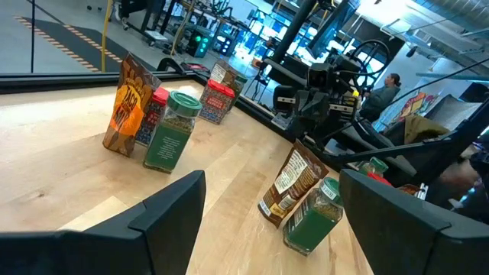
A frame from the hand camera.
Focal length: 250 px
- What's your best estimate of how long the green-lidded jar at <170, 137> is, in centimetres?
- 10.9 cm
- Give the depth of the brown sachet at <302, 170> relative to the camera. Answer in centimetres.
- 34.3 cm
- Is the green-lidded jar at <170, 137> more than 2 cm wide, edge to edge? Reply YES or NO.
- YES
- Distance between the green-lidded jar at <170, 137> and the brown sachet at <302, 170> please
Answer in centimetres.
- 18.3 cm
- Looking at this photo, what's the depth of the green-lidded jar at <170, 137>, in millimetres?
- 316 mm
